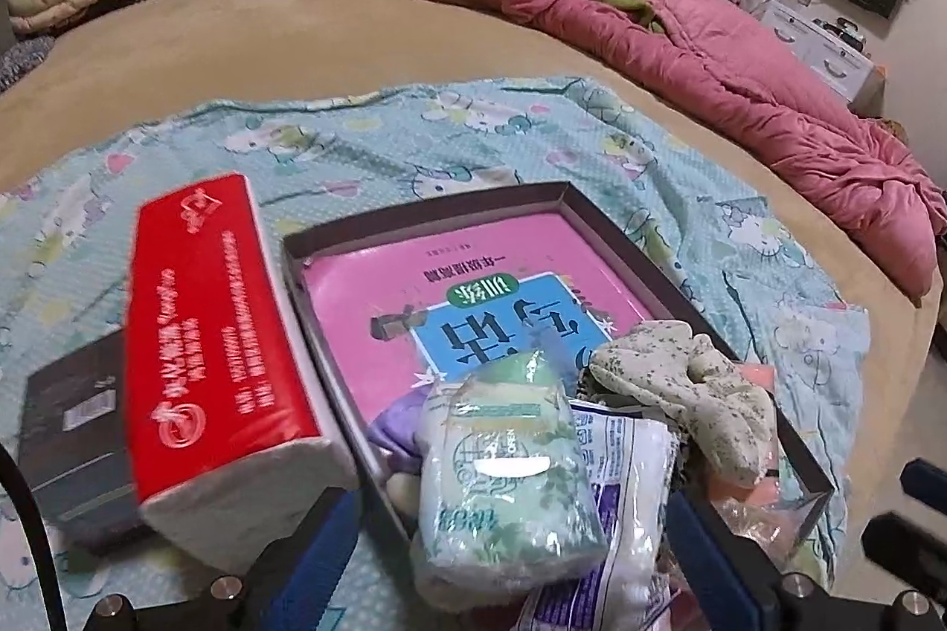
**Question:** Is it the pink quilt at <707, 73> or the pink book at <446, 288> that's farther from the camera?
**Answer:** the pink quilt

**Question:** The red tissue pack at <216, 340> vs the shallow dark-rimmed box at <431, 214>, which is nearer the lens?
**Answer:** the red tissue pack

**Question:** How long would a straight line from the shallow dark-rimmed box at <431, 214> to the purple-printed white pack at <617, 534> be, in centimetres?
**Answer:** 23.7 centimetres

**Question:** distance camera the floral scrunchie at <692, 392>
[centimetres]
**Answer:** 17.3 centimetres

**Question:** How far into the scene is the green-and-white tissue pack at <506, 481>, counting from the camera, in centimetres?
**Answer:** 13.8 centimetres

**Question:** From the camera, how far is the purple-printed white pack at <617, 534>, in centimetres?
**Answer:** 14.5 centimetres

